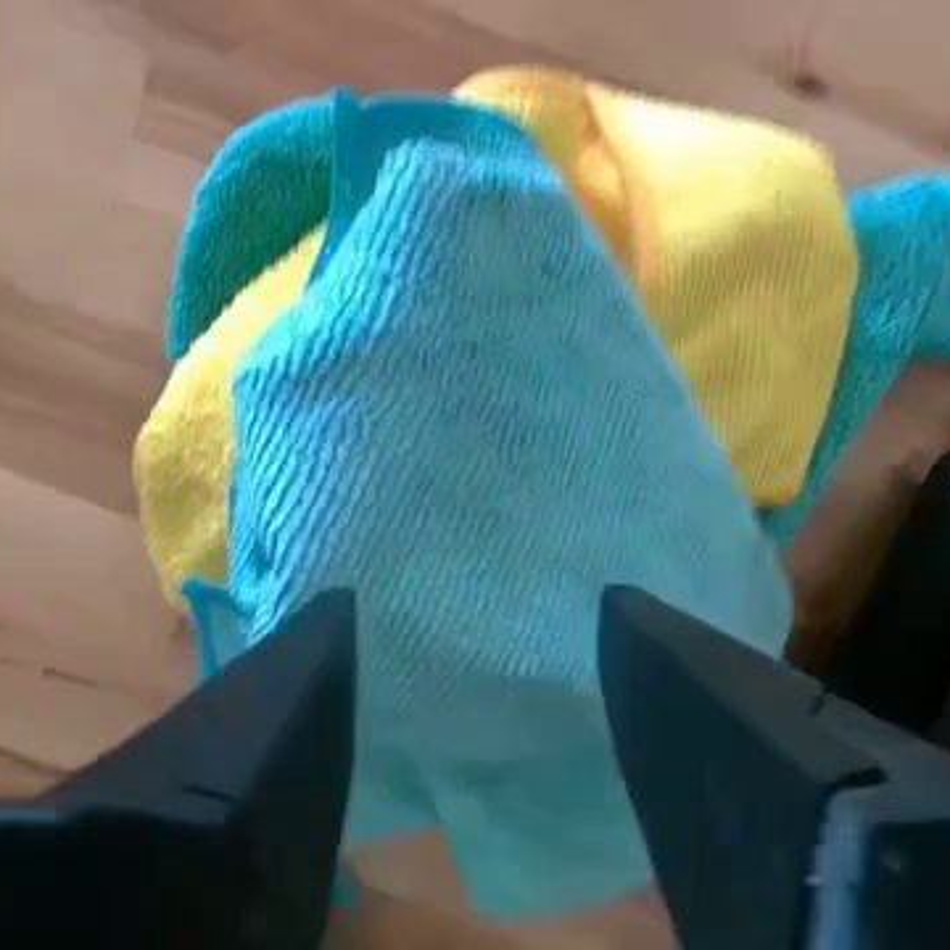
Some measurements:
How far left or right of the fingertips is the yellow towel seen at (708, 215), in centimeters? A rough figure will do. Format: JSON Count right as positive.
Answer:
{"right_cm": 5}
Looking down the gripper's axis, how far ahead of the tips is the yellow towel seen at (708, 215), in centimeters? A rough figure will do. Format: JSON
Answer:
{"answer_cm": 10}
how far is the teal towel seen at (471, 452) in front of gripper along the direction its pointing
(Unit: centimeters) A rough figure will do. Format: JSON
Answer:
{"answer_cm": 5}
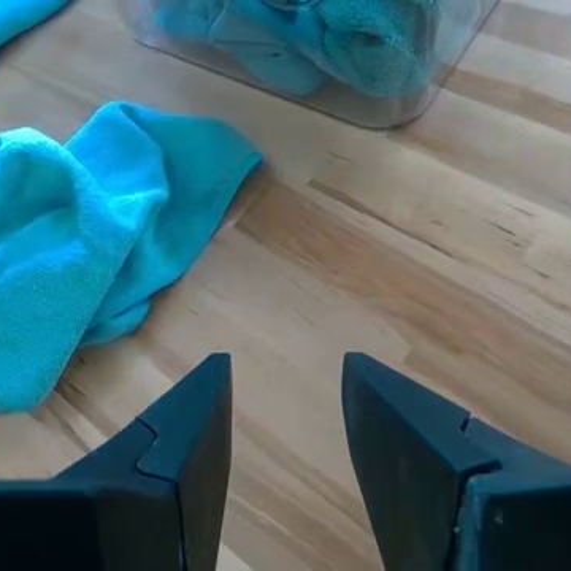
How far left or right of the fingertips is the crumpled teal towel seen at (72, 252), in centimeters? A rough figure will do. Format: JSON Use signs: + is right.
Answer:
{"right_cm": -10}
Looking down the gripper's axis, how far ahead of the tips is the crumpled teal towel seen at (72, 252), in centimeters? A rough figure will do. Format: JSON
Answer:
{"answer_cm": 15}
